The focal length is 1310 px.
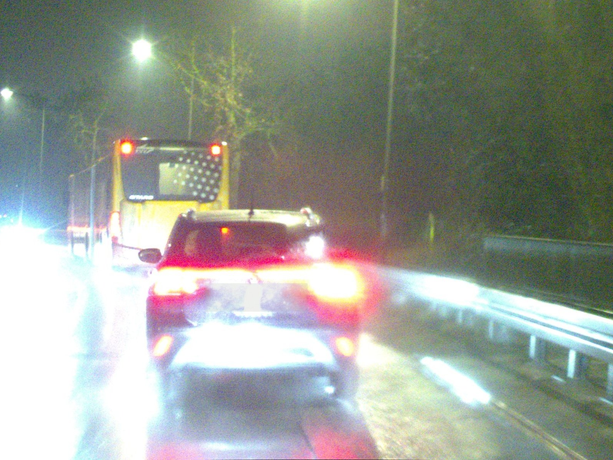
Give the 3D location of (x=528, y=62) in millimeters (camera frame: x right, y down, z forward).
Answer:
(4463, -3342, 26333)

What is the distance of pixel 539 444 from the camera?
860 cm

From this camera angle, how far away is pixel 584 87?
67.6ft

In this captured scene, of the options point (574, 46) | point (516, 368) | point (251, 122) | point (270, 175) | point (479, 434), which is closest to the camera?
point (479, 434)

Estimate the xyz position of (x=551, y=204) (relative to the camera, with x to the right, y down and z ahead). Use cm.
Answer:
(479, -50, 2561)

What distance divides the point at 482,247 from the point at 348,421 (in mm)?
19654

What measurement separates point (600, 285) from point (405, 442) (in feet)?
35.0

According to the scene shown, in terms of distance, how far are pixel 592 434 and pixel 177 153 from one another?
19230 mm

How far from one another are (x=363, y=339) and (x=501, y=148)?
727 inches

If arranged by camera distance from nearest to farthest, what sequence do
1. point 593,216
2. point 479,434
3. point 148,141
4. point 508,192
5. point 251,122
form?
point 479,434 → point 593,216 → point 148,141 → point 508,192 → point 251,122

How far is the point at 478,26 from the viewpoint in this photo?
23850 millimetres

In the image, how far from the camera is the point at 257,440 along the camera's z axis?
8.88 metres

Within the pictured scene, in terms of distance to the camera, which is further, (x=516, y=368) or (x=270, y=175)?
(x=516, y=368)

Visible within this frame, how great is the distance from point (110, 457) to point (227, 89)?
103 ft

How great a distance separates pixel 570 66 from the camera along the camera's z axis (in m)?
21.1

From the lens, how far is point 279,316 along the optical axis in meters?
9.62

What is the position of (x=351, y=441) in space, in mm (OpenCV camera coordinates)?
(310, 1431, 8940)

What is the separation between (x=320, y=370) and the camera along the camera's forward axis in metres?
9.65

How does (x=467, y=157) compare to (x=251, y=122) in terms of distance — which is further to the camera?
(x=251, y=122)

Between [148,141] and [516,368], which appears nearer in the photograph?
[516,368]

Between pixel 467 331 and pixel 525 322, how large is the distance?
3259 mm

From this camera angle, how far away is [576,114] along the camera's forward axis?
68.2 feet

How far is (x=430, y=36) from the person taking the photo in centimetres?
2656
